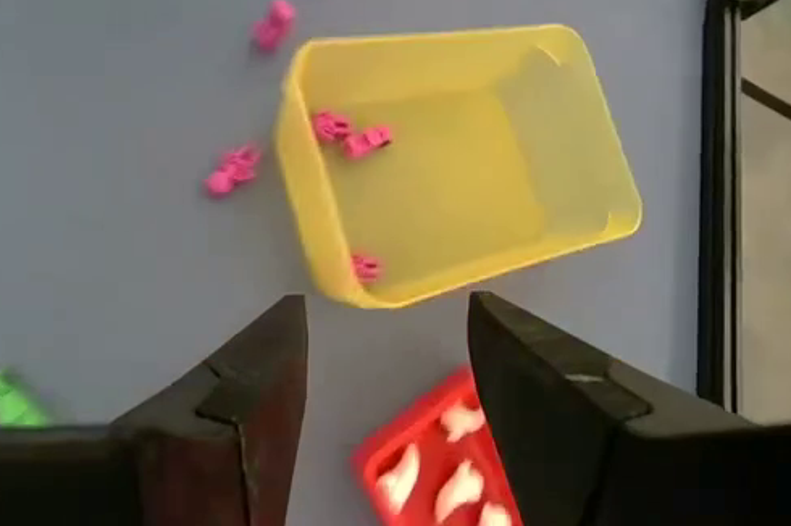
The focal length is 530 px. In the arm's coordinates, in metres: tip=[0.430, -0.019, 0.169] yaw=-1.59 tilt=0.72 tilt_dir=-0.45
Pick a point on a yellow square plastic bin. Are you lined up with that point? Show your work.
Yellow square plastic bin: pixel (496, 189)
Spot straight below the gripper: (239, 363)
Error right in the picture ≈ 0.158 m
Error up in the picture ≈ 0.111 m
Picture right, in the arm's axes = (cos(yaw), sin(yaw)) = (cos(-1.59), sin(-1.59)) = (-0.019, -1.000)
Picture up, in the arm's axes = (-sin(yaw), cos(yaw)) = (1.000, -0.019)
Move = error right × picture right + error up × picture up = 0.158 × (-0.019, -1.000) + 0.111 × (1.000, -0.019) = (0.108, -0.160) m
Target = tip + move = (0.430, -0.019) + (0.108, -0.160) = (0.538, -0.179) m
Distance to move = √(0.108² + (-0.160)²) = 0.193 m
Lined up (within 0.02 m)? 0.193 ≥ 0.02, so no
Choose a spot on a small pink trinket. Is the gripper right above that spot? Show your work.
Small pink trinket: pixel (234, 171)
Spot straight below the gripper: (239, 363)
Error right in the picture ≈ -0.010 m
Error up in the picture ≈ 0.094 m
Picture right, in the arm's axes = (cos(yaw), sin(yaw)) = (cos(-1.59), sin(-1.59)) = (-0.019, -1.000)
Picture up, in the arm's axes = (-sin(yaw), cos(yaw)) = (1.000, -0.019)
Move = error right × picture right + error up × picture up = -0.010 × (-0.019, -1.000) + 0.094 × (1.000, -0.019) = (0.094, 0.008) m
Target = tip + move = (0.430, -0.019) + (0.094, 0.008) = (0.524, -0.011) m
Distance to move = √(0.094² + 0.008²) = 0.094 m
Lined up (within 0.02 m)? 0.094 ≥ 0.02, so no
